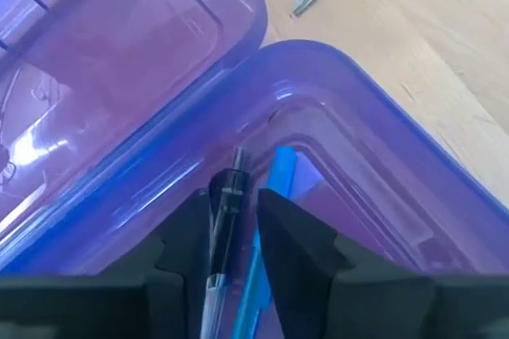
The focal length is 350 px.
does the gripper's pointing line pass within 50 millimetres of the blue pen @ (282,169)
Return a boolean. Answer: True
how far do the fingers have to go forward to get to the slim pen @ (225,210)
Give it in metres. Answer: 0.022 metres
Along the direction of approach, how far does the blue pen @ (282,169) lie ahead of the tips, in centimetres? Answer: 2.9 centimetres
